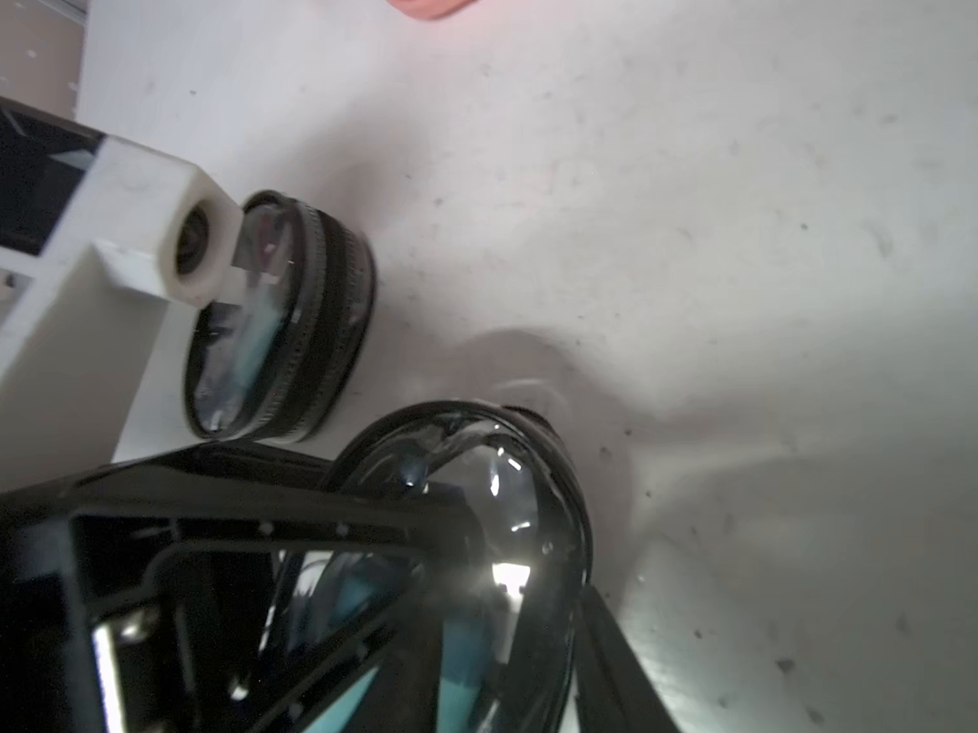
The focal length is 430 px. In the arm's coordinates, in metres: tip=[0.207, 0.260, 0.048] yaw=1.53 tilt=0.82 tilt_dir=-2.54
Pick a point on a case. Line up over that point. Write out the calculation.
Case: pixel (514, 514)
Spot straight below the gripper: (535, 593)
Error right in the image ≈ -0.005 m
Error up in the image ≈ 0.017 m
Image right, in the arm's axes = (cos(yaw), sin(yaw)) = (cos(1.53), sin(1.53)) = (0.041, 0.999)
Image up, in the arm's axes = (-sin(yaw), cos(yaw)) = (-0.999, 0.041)
Move = error right · image right + error up · image up = -0.005 · (0.041, 0.999) + 0.017 · (-0.999, 0.041) = (-0.017, -0.004) m
New position = tip + move = (0.207, 0.260) + (-0.017, -0.004) = (0.190, 0.256) m
Distance to move = √((-0.017)² + (-0.004)²) = 0.017 m
Lined up already (within 0.02 m)? 0.017 < 0.02, so yes
